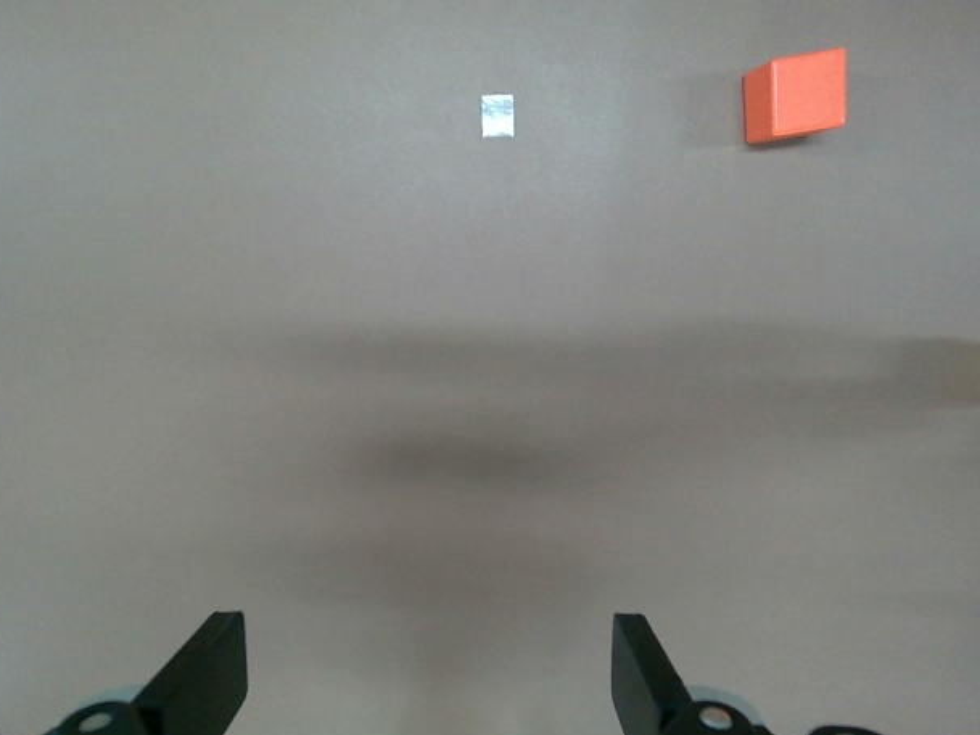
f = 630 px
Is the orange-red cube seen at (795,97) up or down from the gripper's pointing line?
up
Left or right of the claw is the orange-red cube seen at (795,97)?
right
